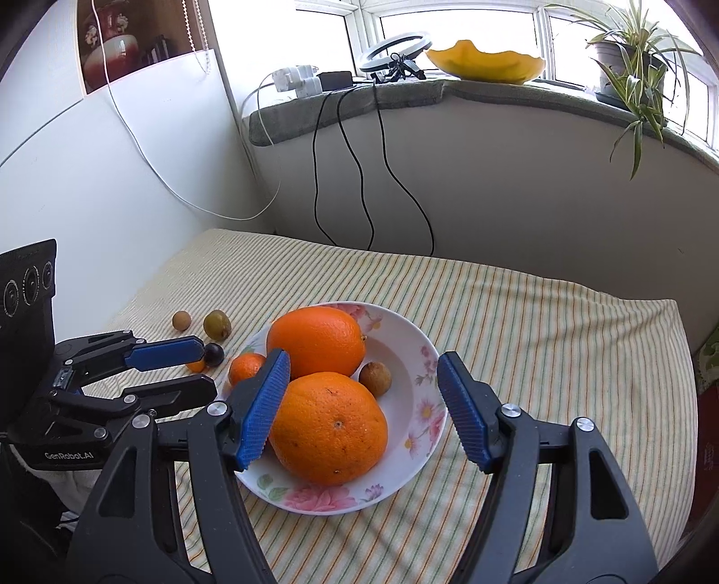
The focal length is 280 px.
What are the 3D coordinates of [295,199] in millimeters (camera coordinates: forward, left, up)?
(568, 138, 181)

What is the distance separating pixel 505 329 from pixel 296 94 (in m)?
0.543

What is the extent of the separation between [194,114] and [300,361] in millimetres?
562

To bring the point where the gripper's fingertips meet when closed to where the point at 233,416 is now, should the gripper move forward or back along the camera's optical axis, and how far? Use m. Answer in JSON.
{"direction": "back", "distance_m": 0.058}

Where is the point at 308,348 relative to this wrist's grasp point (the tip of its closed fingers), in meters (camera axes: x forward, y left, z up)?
(0.055, 0.036, -0.008)

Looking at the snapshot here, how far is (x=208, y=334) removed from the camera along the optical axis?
27.7cm

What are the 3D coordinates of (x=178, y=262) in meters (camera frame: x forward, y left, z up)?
(0.451, 0.351, 0.041)

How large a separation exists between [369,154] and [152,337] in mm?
438

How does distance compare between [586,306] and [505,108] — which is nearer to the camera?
[586,306]

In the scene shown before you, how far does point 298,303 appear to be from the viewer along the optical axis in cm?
30.7

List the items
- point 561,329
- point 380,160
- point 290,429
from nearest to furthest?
point 290,429 → point 561,329 → point 380,160

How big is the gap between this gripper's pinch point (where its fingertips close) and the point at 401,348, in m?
0.093

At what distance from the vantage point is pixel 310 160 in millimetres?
481

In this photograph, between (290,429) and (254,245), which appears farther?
(254,245)

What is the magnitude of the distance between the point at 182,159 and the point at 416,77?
505 mm

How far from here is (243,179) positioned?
1.931 ft

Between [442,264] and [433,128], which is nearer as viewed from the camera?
[442,264]

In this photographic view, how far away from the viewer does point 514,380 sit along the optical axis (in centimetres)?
19.2

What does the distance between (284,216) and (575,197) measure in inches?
23.37

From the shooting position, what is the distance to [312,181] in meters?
0.512

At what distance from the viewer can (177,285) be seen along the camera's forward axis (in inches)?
15.50

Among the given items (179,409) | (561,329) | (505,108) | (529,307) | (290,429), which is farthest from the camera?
(505,108)

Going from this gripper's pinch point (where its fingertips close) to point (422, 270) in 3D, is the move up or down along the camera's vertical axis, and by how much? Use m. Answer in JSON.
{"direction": "up", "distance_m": 0.052}

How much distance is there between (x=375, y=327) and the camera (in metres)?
0.234

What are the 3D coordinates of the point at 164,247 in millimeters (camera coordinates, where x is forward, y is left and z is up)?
(453, 394, 73)

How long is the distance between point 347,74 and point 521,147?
352 millimetres

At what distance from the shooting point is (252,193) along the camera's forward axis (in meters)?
0.626
